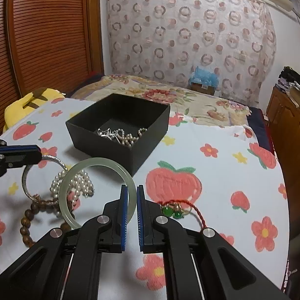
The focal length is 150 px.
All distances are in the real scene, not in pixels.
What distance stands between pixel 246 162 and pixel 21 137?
501mm

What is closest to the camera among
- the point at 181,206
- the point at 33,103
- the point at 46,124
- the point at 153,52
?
the point at 181,206

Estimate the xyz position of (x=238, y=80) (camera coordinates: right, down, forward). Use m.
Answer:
(1.171, -0.892, 1.562)

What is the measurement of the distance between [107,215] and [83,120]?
21.1 centimetres

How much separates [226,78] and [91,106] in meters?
1.973

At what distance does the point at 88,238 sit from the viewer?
5.8 centimetres

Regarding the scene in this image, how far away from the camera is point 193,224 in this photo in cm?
16.3

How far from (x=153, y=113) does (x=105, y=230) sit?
0.763 ft

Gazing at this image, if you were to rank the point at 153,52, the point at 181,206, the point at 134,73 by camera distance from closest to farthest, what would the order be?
the point at 181,206, the point at 153,52, the point at 134,73

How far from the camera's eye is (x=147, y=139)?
0.683 ft

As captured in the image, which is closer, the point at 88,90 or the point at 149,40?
the point at 88,90

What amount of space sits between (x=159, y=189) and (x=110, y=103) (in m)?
0.201

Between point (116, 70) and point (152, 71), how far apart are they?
0.596m

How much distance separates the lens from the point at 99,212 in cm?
16.9

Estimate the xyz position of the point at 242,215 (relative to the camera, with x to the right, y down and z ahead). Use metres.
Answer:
(0.131, 0.089, 0.167)

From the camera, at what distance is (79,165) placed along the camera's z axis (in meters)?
0.125

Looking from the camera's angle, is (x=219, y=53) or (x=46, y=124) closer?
(x=46, y=124)

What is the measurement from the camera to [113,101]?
0.971 ft

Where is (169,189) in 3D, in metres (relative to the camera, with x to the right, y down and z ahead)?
(0.026, 0.053, 0.199)

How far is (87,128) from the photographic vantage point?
10.44 inches

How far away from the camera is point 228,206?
0.180m

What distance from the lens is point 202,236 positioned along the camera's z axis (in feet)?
0.211

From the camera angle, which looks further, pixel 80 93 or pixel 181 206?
pixel 80 93
